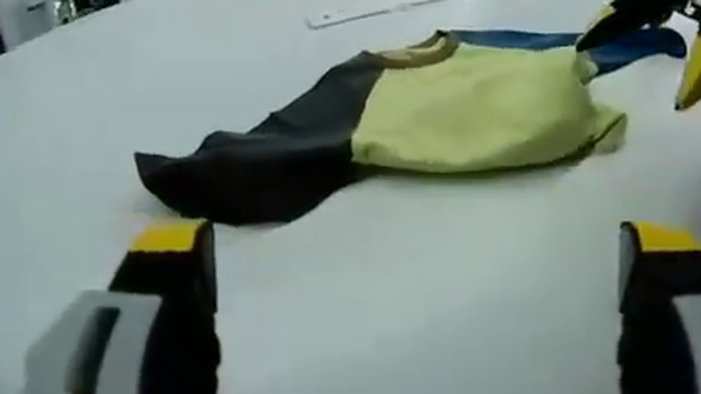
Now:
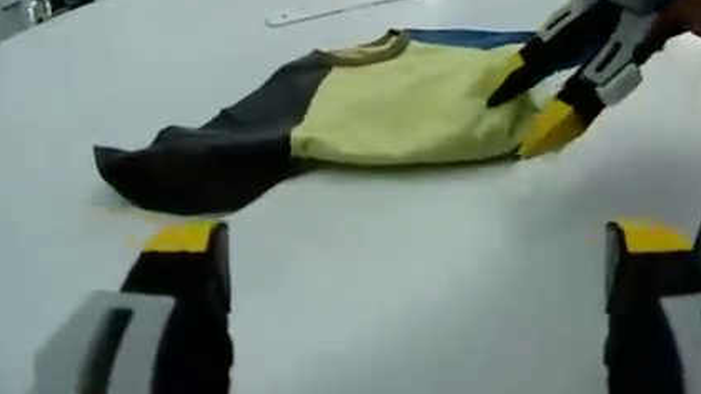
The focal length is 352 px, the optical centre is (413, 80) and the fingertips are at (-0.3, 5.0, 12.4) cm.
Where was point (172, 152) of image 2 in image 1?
[222, 159]
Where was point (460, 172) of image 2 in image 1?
[524, 177]
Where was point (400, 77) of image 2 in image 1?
[456, 79]
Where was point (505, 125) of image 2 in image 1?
[566, 128]
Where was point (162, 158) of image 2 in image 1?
[211, 166]
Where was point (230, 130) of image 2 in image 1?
[280, 134]
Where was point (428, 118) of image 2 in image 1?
[489, 122]
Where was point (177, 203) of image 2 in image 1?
[224, 212]
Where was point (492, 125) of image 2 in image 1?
[553, 129]
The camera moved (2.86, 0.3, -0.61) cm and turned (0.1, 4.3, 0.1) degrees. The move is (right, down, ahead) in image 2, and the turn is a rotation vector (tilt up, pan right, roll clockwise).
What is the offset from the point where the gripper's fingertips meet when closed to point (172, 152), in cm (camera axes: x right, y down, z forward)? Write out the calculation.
Same point in image 1: (222, 159)
Lens distortion: too large to triangulate
Depth by eye: about 21.2 cm
Right of the camera: about -17.8 cm
Down from the camera: about 5.3 cm
Offset = (right, down, depth) - fingertips = (-17.8, 5.3, 21.2) - (-0.3, 5.0, 12.4) = (-17.5, 0.3, 8.8) cm
Is that point where the fingertips would close? no
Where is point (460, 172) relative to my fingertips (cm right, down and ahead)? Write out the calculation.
Same point in image 1: (524, 177)
Lens distortion: too large to triangulate
Depth by eye: about 26.4 cm
Right of the camera = (x - centre x) * depth / focal length = (460 - 413) * 26.4 / 352 = 3.5 cm
Down from the camera = (y - centre y) * depth / focal length = (172 - 80) * 26.4 / 352 = 6.9 cm
Offset = (right, down, depth) - fingertips = (3.5, 6.9, 26.4) - (-0.3, 5.0, 12.4) = (3.8, 1.9, 14.0) cm
Is that point where the fingertips would close? no
